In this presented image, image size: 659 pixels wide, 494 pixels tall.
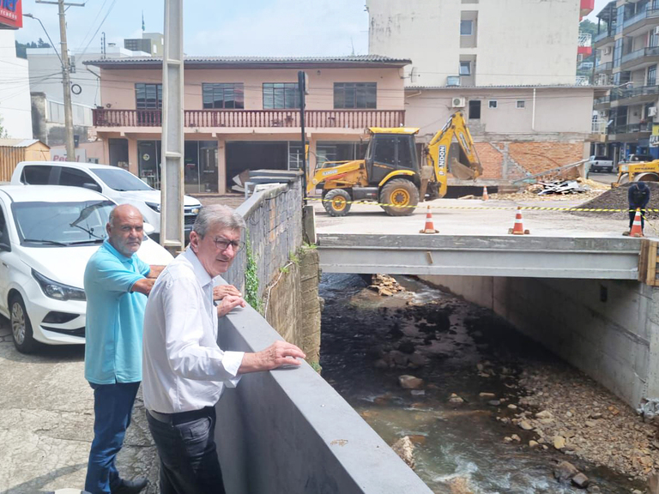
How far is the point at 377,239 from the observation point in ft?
42.1

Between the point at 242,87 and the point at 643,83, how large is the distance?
125ft

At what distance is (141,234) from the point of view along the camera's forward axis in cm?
375

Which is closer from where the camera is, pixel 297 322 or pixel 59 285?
pixel 59 285

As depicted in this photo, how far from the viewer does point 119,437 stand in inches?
140

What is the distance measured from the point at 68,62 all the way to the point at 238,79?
7.87 metres

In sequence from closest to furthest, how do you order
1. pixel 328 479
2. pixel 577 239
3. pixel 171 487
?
1. pixel 328 479
2. pixel 171 487
3. pixel 577 239

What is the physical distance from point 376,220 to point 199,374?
1505cm

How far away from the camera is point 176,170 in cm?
708

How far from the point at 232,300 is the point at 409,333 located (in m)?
13.7

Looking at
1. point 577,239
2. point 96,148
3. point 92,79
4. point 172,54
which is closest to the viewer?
point 172,54

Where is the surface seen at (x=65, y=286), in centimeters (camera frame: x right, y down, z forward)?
(-244, 37, 600)

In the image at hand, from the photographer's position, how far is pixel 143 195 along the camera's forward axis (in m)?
12.3

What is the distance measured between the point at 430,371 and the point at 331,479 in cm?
1255

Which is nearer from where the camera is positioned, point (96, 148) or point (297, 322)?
point (297, 322)

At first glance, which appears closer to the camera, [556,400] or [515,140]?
[556,400]

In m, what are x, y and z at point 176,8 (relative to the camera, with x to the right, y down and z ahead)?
(-1.63, -2.54, 6.87)

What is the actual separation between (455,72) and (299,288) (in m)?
32.5

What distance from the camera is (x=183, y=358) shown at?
8.02 feet

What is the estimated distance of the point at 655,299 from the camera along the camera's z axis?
39.6 ft

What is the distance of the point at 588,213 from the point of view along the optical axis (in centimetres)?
1927

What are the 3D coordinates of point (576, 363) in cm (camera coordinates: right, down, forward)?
(556, 262, 1459)

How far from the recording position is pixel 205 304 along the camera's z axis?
2.70 meters
